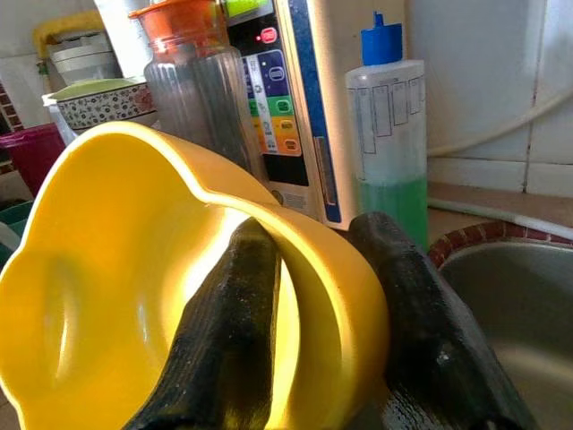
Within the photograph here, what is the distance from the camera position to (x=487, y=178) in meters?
0.411

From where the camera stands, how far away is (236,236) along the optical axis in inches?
3.11

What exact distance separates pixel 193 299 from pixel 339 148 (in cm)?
26.7

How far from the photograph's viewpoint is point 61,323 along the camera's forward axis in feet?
0.481

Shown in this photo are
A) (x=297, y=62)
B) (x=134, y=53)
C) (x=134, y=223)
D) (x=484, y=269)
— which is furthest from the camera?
(x=134, y=53)

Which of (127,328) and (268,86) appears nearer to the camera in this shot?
(127,328)

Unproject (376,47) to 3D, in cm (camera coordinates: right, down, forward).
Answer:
(6.7, -12.1, 26.6)

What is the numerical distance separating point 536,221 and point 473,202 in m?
0.072

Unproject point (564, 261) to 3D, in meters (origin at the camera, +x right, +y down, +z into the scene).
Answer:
(0.243, 0.044, 0.311)

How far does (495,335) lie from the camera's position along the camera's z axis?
0.357m

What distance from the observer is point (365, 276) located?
66 mm

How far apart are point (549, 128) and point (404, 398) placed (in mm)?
398

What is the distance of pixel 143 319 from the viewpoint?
0.160 metres

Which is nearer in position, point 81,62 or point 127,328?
point 127,328

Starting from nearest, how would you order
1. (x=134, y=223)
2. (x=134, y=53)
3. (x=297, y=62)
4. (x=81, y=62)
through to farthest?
(x=134, y=223)
(x=297, y=62)
(x=134, y=53)
(x=81, y=62)

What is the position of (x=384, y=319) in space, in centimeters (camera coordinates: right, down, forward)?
(1.7, 1.9, 6.4)

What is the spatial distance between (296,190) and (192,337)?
318 mm

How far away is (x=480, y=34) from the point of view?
36.2 centimetres

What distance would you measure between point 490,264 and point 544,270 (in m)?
0.044

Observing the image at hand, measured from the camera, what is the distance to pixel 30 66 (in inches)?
27.21

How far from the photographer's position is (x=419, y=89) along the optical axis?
0.873 ft

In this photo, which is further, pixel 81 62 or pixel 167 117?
pixel 81 62

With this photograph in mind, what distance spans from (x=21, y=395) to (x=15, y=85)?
0.771 meters
